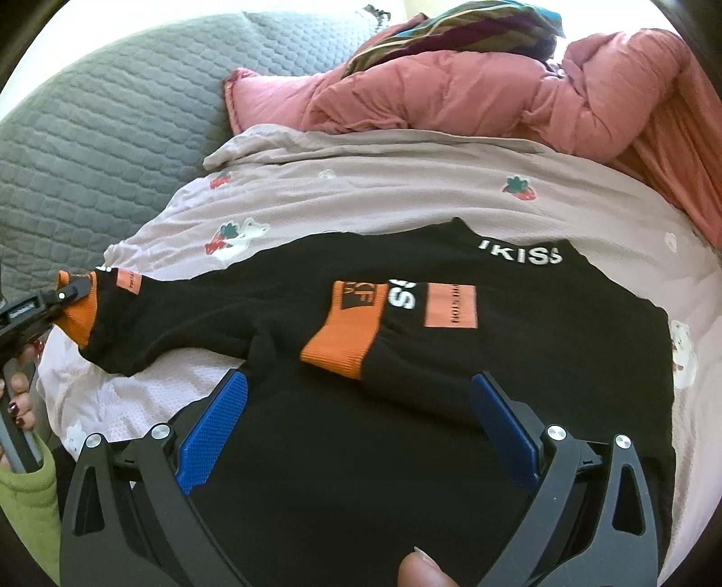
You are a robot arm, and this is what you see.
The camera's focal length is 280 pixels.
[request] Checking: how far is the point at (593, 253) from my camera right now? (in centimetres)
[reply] It's about 22.9 centimetres away.
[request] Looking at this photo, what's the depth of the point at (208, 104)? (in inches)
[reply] I'd say 22.1 inches.
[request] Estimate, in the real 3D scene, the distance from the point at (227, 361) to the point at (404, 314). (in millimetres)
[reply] Around 159 millimetres.
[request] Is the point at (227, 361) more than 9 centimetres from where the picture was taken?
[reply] Yes.
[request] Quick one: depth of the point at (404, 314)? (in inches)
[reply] Estimated at 8.7 inches.
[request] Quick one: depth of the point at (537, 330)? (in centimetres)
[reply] Depth: 18.9 centimetres.
